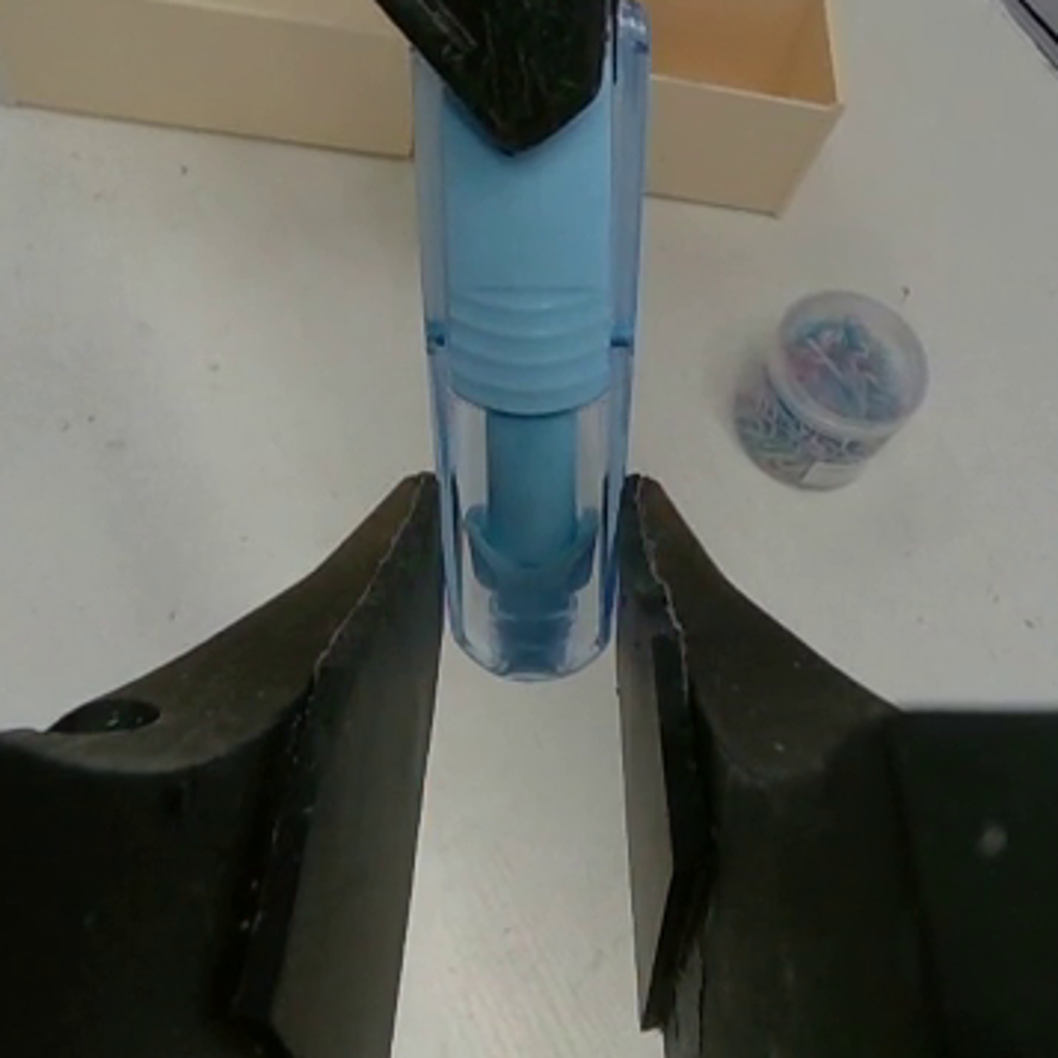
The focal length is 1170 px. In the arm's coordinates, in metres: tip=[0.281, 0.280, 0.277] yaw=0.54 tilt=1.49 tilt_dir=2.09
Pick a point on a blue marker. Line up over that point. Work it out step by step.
Blue marker: pixel (531, 238)
Spot straight below the gripper: (532, 504)
Offset right in the picture ≈ -0.006 m
Offset up in the picture ≈ 0.017 m
Picture right, in the arm's axes = (cos(yaw), sin(yaw)) = (cos(0.54), sin(0.54)) = (0.858, 0.514)
Picture up, in the arm's axes = (-sin(yaw), cos(yaw)) = (-0.514, 0.858)
Move = offset right × picture right + offset up × picture up = -0.006 × (0.858, 0.514) + 0.017 × (-0.514, 0.858) = (-0.014, 0.012) m
New position = tip + move = (0.281, 0.280) + (-0.014, 0.012) = (0.267, 0.292) m
Distance to move = √((-0.014)² + 0.012²) = 0.018 m
Lined up before moving (within 0.02 m)? 0.018 < 0.02, so yes
